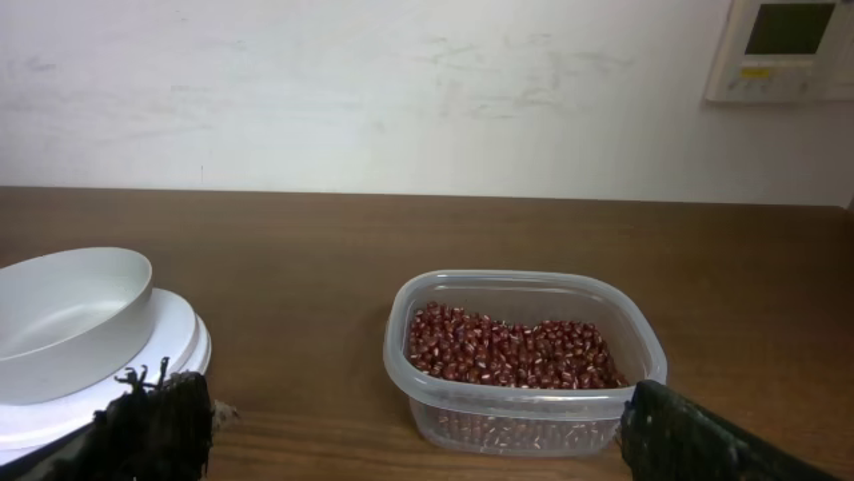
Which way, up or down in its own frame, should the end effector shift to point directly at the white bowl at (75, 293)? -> down
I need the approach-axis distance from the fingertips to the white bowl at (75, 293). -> approximately 20.5 centimeters
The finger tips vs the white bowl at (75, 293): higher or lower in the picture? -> lower
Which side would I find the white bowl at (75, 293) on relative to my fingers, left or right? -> left
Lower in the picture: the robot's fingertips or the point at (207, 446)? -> the point at (207, 446)
